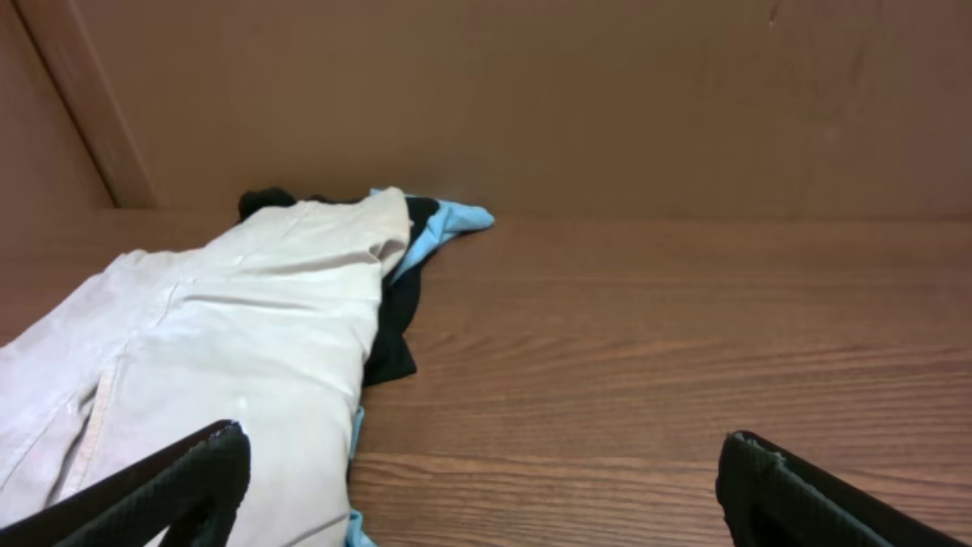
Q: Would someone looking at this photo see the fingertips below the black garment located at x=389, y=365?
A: yes
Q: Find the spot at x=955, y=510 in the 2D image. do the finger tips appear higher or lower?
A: higher
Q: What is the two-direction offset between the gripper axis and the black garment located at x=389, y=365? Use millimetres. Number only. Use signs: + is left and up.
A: 73, -145
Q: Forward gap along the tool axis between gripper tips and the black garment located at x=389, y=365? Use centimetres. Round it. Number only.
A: 22
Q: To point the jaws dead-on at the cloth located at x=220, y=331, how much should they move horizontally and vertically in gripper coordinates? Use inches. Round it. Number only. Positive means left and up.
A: 7, -4
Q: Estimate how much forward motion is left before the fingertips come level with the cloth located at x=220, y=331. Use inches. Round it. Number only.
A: 8
